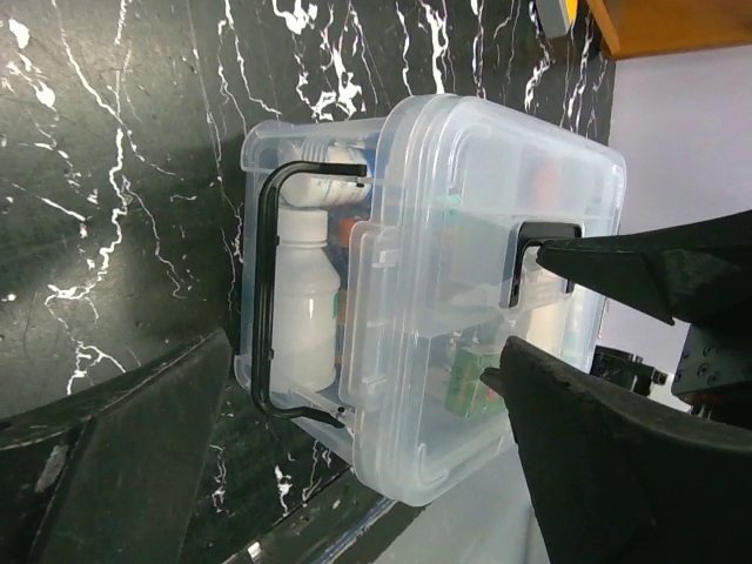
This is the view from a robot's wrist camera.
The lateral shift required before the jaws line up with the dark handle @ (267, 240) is 4 centimetres to the left.
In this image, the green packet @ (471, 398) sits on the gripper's right.
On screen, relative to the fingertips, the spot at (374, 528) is lower.
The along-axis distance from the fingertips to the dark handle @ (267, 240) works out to 4 centimetres.
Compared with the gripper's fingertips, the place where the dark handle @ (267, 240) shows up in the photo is higher.
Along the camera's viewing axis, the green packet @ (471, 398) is 21 centimetres out.
